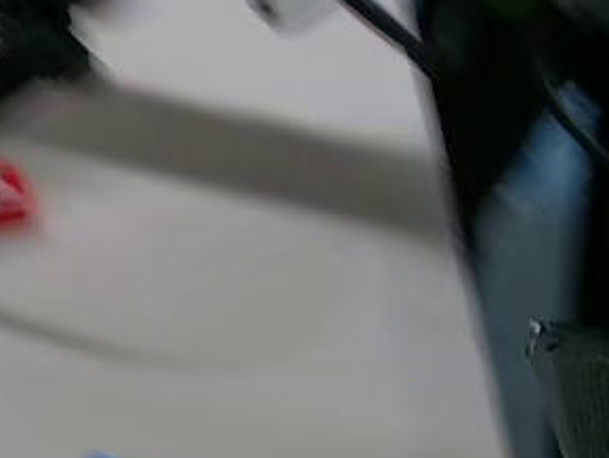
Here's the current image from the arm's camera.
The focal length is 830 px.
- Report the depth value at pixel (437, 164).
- Approximately 396 millimeters
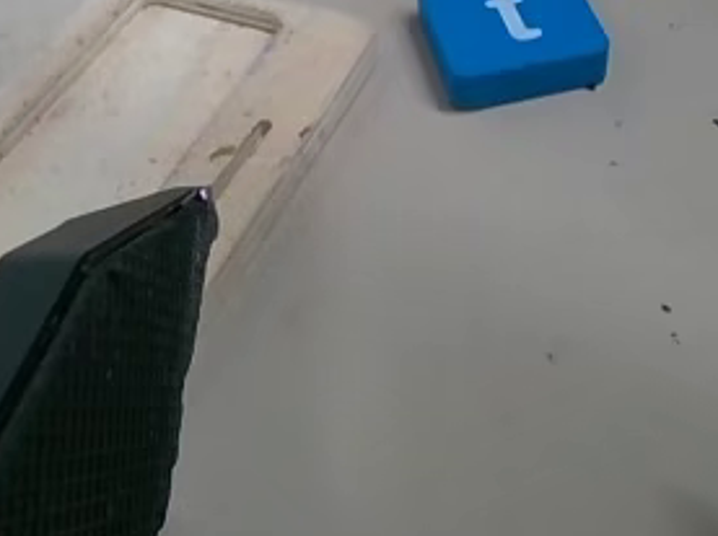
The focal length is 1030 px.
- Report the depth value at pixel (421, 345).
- Approximately 158 millimeters
